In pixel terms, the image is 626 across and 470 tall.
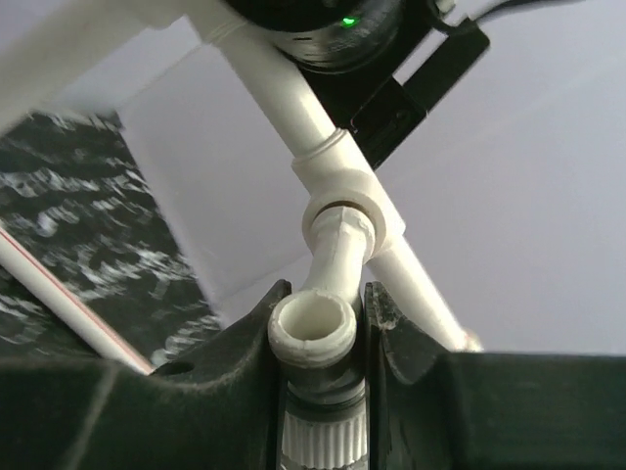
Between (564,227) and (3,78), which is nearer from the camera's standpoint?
(3,78)

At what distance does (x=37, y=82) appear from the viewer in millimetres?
198

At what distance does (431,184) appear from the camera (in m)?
0.652

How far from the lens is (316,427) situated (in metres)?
0.116

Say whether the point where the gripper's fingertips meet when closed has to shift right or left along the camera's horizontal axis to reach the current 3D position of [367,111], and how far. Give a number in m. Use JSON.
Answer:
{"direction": "right", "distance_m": 0.023}

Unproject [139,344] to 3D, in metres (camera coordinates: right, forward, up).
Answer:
(-0.223, 0.568, -0.141)

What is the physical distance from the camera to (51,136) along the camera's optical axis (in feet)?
2.048

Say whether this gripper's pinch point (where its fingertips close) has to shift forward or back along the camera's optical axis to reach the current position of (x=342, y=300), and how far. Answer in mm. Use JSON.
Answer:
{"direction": "back", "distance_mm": 31}

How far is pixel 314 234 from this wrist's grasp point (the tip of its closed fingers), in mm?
32

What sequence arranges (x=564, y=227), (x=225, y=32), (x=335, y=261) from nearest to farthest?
(x=335, y=261)
(x=225, y=32)
(x=564, y=227)

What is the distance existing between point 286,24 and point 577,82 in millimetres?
628

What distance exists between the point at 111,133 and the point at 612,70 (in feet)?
2.597

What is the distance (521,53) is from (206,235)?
23.02 inches

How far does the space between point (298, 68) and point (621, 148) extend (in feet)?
1.933

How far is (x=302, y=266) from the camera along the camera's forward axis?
2.349 feet

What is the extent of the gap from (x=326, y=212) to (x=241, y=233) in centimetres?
58.0

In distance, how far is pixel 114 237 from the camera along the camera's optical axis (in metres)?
0.630

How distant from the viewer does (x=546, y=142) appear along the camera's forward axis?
60.0 centimetres

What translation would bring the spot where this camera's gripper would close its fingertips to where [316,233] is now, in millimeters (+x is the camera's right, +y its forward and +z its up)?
(-4, 24, 20)

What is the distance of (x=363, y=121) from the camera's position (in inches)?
8.96

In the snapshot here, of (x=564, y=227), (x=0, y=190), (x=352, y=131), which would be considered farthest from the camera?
(x=564, y=227)

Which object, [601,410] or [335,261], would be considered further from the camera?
[335,261]

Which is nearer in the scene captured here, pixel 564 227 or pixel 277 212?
pixel 564 227

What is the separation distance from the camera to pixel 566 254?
1.972ft

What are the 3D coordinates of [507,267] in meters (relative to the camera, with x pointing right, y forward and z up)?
(0.300, 0.628, -0.050)

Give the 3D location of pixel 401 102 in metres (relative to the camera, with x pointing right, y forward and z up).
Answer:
(0.047, 0.223, 0.071)

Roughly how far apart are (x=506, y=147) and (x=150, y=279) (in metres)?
0.568
